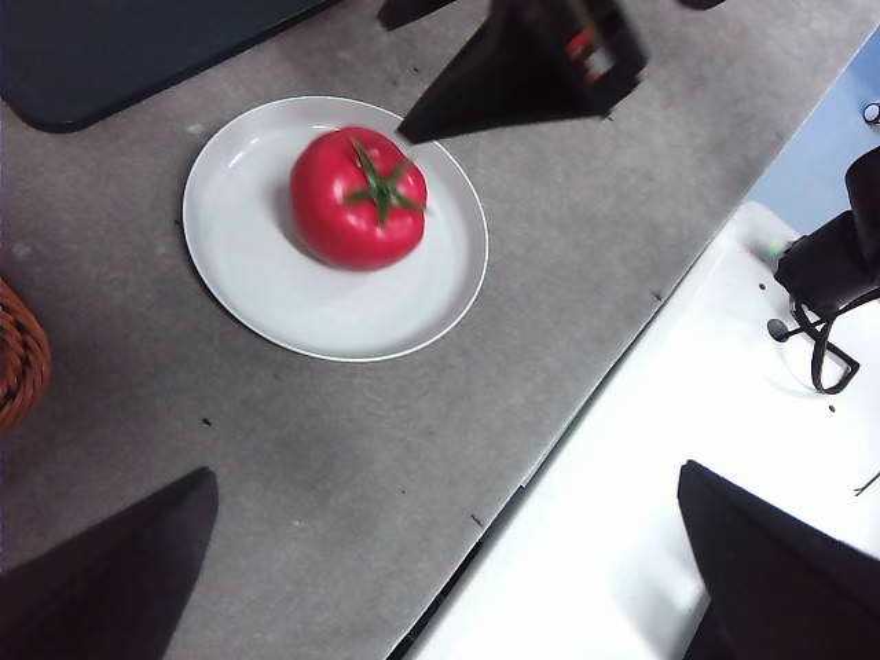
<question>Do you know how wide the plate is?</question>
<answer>18.8cm</answer>
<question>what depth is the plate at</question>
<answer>37.3cm</answer>
